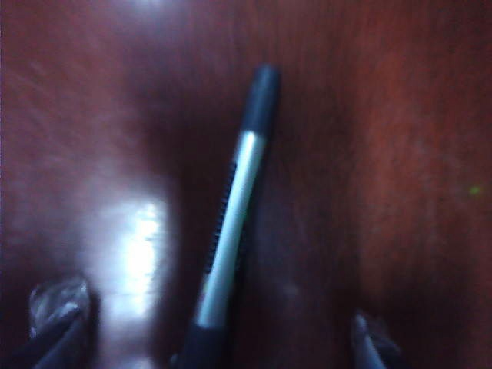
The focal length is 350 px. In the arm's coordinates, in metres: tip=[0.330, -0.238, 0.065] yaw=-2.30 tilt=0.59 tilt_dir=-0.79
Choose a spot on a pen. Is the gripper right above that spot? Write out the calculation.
Pen: pixel (234, 223)
Going straight down, the gripper lands at: (218, 323)
Offset right in the picture: about 0.004 m
Offset up in the picture: about 0.027 m
Picture right, in the arm's axes = (cos(yaw), sin(yaw)) = (cos(-2.30), sin(-2.30)) = (-0.666, -0.746)
Picture up, in the arm's axes = (-sin(yaw), cos(yaw)) = (0.746, -0.666)
Move = offset right * picture right + offset up * picture up = 0.004 * (-0.666, -0.746) + 0.027 * (0.746, -0.666) = (0.017, -0.021) m
New position = tip + move = (0.330, -0.238) + (0.017, -0.021) = (0.347, -0.259) m
Length of the move = sqrt(0.017^2 + (-0.021)^2) = 0.027 m
Lined up (within 0.02 m)? 0.027 >= 0.02, so no
